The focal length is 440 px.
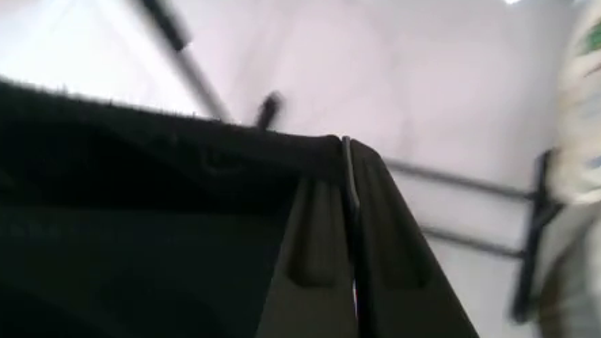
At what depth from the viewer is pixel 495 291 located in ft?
3.097

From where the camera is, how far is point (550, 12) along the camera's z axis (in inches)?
46.63

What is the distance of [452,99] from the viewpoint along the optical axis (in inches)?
45.46

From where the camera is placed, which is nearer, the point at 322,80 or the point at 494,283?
the point at 494,283

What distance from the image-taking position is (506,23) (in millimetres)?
1204

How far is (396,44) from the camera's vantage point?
1259mm

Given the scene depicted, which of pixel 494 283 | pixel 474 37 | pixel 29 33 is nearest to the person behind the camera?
pixel 494 283

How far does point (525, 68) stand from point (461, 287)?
601 mm

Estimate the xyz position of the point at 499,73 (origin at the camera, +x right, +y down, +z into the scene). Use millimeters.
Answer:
(528, -252, 1151)

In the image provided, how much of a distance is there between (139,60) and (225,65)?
30.9 centimetres

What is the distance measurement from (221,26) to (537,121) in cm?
97.6

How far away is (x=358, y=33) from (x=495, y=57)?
391mm

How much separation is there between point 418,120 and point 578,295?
58.9 cm

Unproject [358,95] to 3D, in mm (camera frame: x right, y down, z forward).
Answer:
(162, -205, 1220)

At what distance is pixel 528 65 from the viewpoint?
1.142m

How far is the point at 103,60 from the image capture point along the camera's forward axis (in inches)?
57.60

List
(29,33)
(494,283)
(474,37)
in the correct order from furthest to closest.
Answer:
1. (29,33)
2. (474,37)
3. (494,283)

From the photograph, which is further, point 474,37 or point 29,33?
point 29,33

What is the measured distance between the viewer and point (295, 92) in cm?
126.7

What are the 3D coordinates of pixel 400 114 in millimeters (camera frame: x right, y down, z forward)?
(268, -146, 1170)

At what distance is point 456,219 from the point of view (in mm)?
1030

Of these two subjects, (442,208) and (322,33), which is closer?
(442,208)

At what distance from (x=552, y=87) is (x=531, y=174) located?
0.832ft
